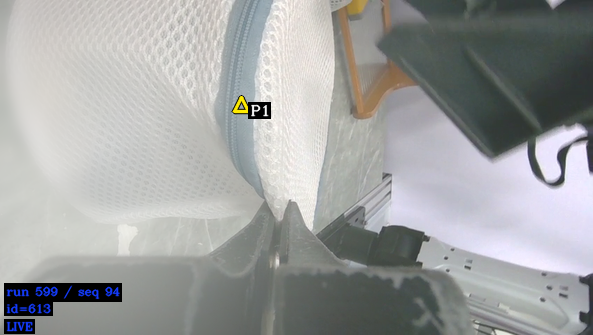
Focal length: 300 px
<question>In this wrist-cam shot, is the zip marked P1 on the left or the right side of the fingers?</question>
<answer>Left.</answer>
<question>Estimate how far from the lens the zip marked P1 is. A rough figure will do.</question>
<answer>Around 11 cm.</answer>
